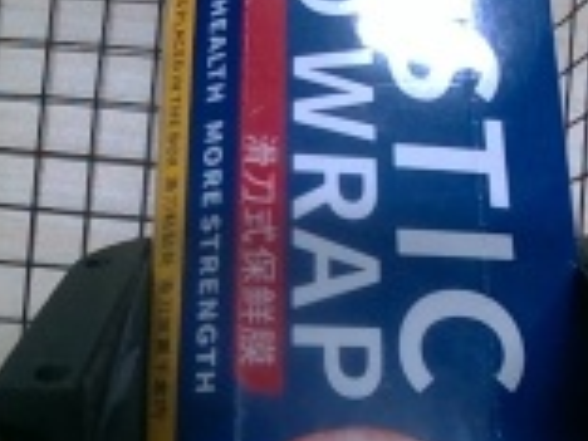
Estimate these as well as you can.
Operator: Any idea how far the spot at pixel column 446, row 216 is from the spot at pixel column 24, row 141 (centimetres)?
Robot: 13.1 centimetres or so.
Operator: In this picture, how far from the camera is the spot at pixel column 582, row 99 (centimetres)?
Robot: Somewhere near 20.4 centimetres.
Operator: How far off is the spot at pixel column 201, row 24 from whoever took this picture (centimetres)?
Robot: It's about 9.1 centimetres away.
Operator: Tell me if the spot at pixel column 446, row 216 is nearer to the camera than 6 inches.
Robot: Yes
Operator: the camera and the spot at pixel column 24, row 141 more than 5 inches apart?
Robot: Yes
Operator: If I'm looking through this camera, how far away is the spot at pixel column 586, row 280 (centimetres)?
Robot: Close to 8.7 centimetres.
